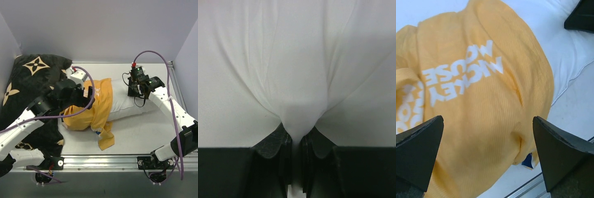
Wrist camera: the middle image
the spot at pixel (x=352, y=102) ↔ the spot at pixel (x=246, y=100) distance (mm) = 96
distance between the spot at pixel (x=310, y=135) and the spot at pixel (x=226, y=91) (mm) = 101
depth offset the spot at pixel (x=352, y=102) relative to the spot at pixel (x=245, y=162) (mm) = 111
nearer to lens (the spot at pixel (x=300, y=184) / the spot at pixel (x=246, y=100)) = spot at pixel (x=300, y=184)
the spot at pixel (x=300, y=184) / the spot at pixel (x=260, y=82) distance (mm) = 91
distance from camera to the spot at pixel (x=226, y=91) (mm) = 155
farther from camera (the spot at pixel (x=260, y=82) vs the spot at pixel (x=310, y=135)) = spot at pixel (x=260, y=82)
